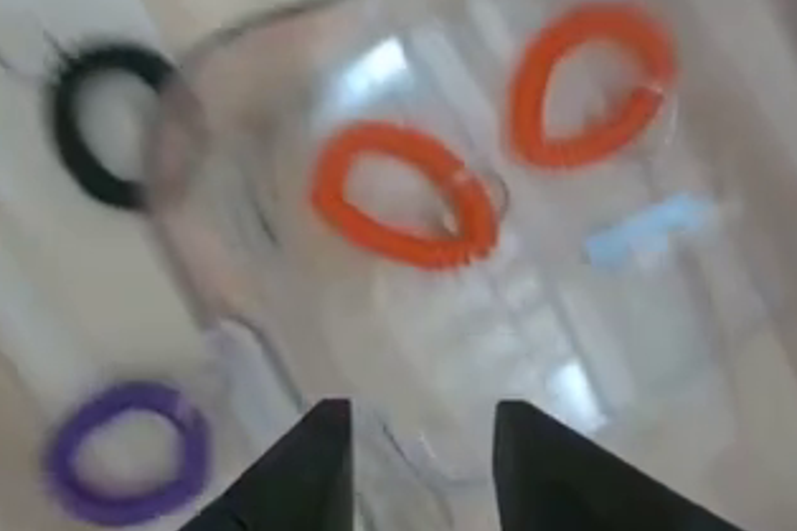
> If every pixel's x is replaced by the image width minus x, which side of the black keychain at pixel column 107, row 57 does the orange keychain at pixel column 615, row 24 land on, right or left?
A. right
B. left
B.
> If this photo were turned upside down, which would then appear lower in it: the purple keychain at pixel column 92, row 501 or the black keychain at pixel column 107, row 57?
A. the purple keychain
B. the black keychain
B.
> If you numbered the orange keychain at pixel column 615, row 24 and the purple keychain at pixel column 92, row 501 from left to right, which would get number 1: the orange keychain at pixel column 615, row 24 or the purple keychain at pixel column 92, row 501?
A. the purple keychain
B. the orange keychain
A.
